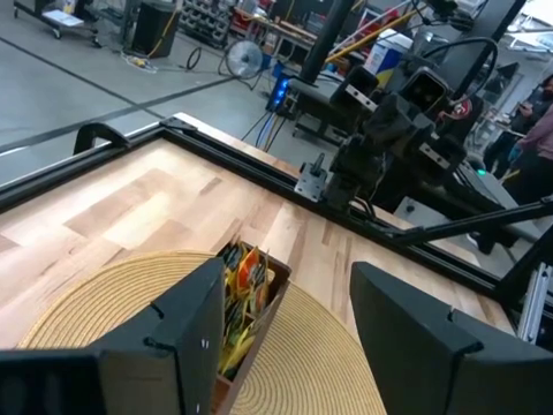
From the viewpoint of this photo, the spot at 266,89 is 471.5 cm away.
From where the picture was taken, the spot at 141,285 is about 40.0 cm away.
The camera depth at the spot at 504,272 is 78.0 cm.
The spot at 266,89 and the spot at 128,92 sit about 200.6 cm from each other.
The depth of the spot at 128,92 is 314.6 cm.
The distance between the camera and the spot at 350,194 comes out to 70.5 cm.
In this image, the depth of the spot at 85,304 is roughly 35.2 cm.
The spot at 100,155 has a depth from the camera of 55.9 cm.
